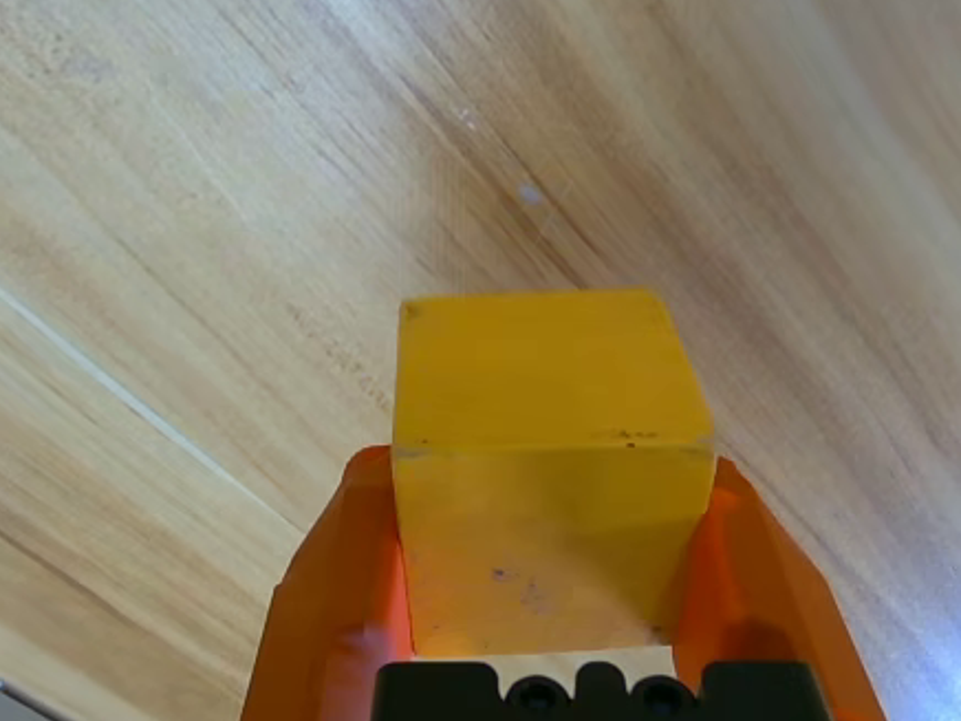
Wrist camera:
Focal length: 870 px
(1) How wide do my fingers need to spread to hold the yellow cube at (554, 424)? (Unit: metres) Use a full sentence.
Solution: The breadth of the yellow cube at (554, 424) is about 0.041 m.
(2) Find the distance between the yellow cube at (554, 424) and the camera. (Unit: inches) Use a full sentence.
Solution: The camera sees the yellow cube at (554, 424) at a depth of 4.4 in.
